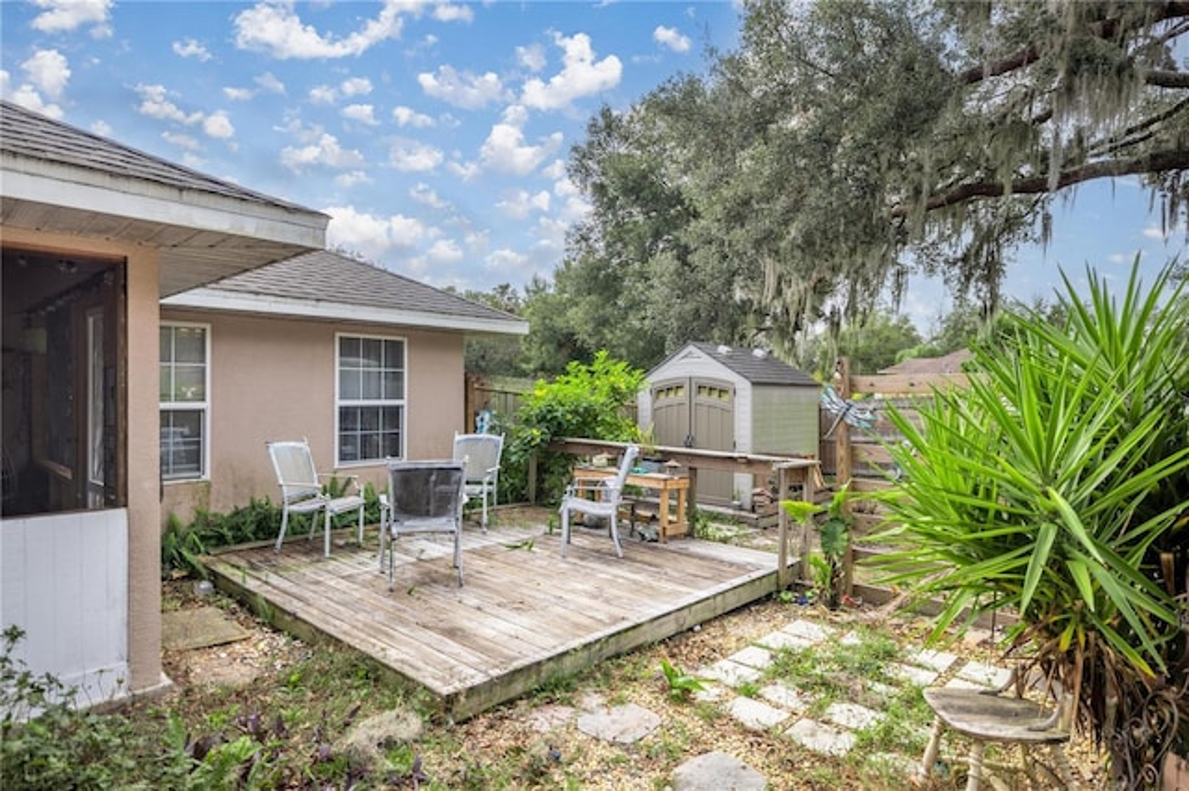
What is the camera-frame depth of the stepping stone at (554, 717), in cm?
323.0
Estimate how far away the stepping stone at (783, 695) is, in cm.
345.3
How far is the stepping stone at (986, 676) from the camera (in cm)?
378.7
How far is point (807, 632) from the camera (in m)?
4.500
